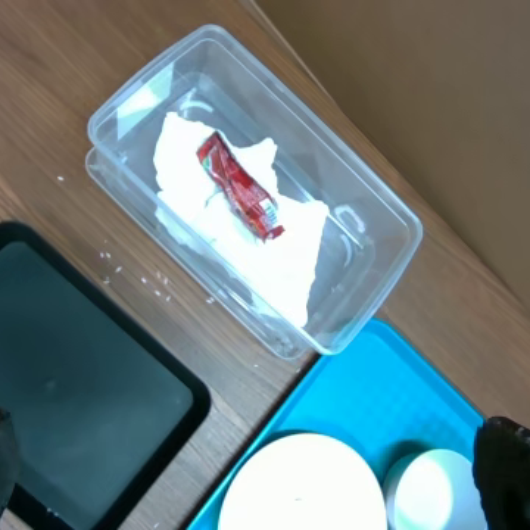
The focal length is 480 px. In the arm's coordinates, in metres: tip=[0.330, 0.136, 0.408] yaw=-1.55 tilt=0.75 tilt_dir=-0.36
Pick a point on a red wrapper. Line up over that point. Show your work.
Red wrapper: pixel (249, 198)
Where the gripper would land: (112, 387)
Error right in the picture ≈ 0.130 m
Error up in the picture ≈ 0.203 m
Picture right, in the arm's axes = (cos(yaw), sin(yaw)) = (cos(-1.55), sin(-1.55)) = (0.021, -1.000)
Picture up, in the arm's axes = (-sin(yaw), cos(yaw)) = (1.000, 0.021)
Move = error right * picture right + error up * picture up = 0.130 * (0.021, -1.000) + 0.203 * (1.000, 0.021) = (0.206, -0.126) m
Goal = tip + move = (0.330, 0.136) + (0.206, -0.126) = (0.536, 0.010) m
Length of the move = sqrt(0.206^2 + (-0.126)^2) = 0.241 m
Lined up to begin with (within 0.02 m)? 0.241 >= 0.02, so no
